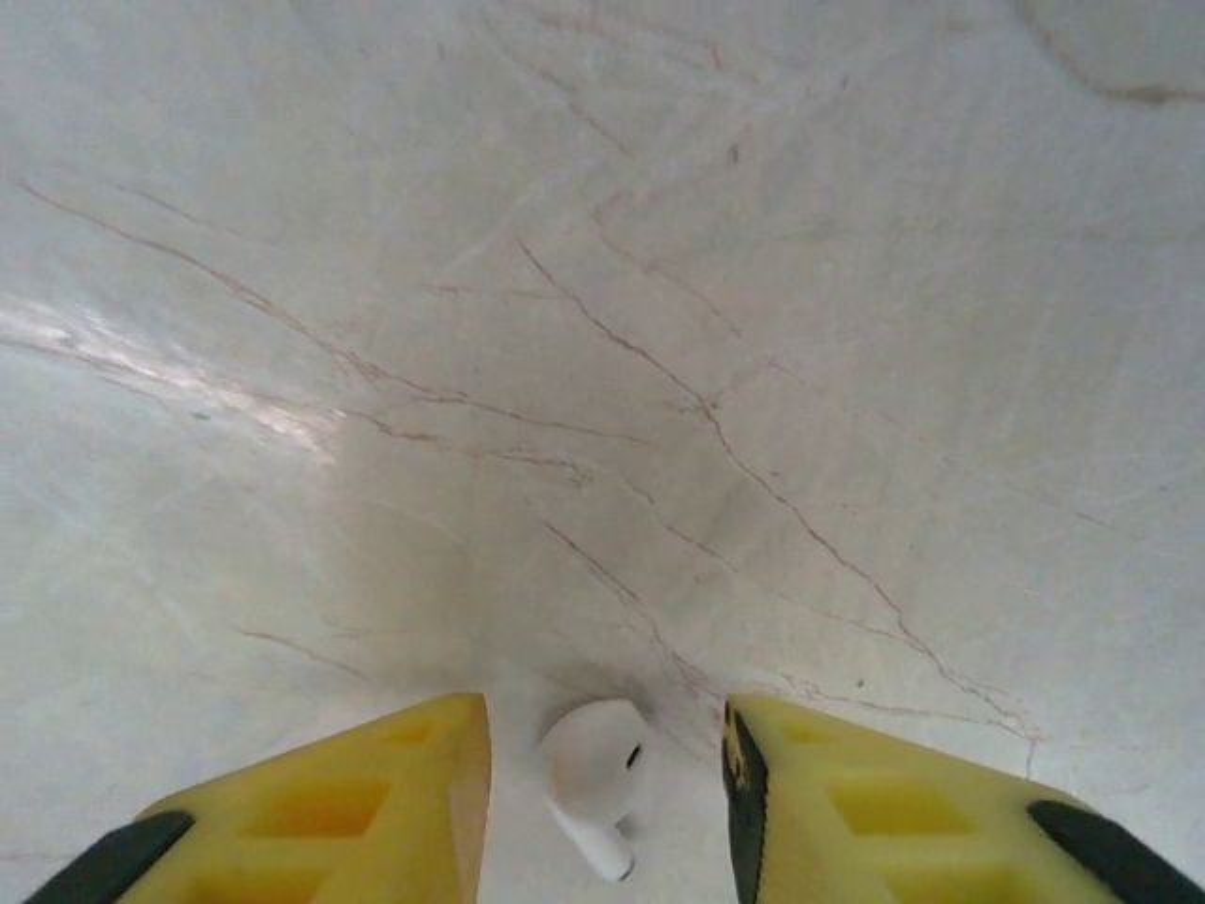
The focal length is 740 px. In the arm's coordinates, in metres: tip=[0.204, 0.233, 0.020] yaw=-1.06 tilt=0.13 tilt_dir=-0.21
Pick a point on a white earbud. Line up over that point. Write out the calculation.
White earbud: at (592, 748)
Where the gripper would land: (600, 693)
Error right in the image ~ -0.002 m
Error up in the image ~ -0.006 m
Image right, in the arm's axes = (cos(yaw), sin(yaw)) = (cos(-1.06), sin(-1.06)) = (0.489, -0.872)
Image up, in the arm's axes = (-sin(yaw), cos(yaw)) = (0.872, 0.489)
Move = error right * image right + error up * image up = -0.002 * (0.489, -0.872) + (-0.006) * (0.872, 0.489) = (-0.006, -0.001) m
Target = tip + move = (0.204, 0.233) + (-0.006, -0.001) = (0.198, 0.232) m
Length of the move = sqrt((-0.006)**2 + (-0.001)**2) = 0.006 m
Lined up before the move (within 0.02 m)? 0.006 < 0.02, so yes
